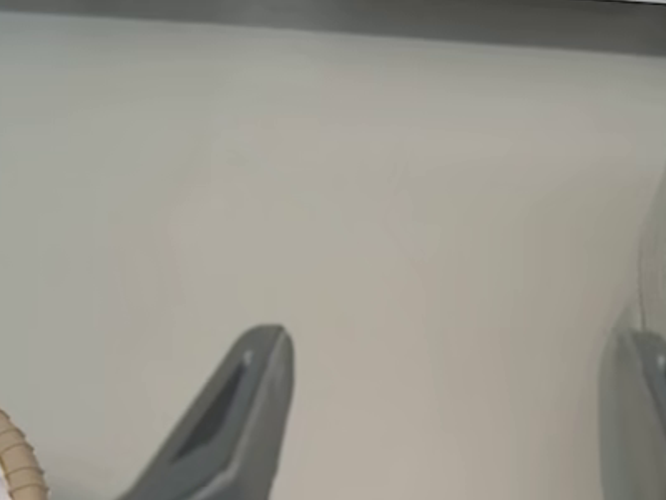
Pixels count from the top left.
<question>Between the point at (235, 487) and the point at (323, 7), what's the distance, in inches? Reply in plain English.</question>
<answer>Estimated: 23.6 in.</answer>
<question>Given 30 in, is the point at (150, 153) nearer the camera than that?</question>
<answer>Yep</answer>
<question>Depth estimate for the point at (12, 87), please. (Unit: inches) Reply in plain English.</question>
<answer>It's roughly 24.0 in from the lens.</answer>
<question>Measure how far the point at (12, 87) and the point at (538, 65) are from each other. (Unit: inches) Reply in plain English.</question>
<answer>Around 14.9 in, point to point.</answer>
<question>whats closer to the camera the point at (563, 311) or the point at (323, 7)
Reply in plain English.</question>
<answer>The point at (563, 311) sits closer.</answer>
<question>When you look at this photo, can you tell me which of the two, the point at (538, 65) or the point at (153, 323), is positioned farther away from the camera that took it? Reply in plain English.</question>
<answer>I'd go with the point at (538, 65).</answer>
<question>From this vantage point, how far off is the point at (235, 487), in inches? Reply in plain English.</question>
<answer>3.3 in from the camera.</answer>
